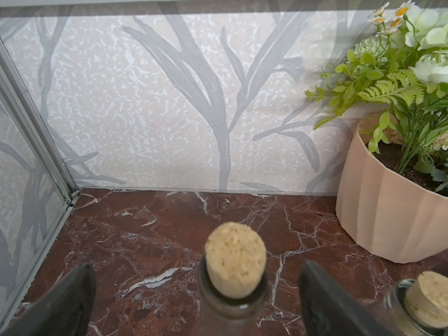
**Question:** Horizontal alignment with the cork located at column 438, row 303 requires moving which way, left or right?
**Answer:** Right

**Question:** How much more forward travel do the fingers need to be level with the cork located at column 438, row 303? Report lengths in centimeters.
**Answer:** 1.0 centimeters

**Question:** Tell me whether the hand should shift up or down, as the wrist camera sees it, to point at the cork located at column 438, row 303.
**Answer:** Down

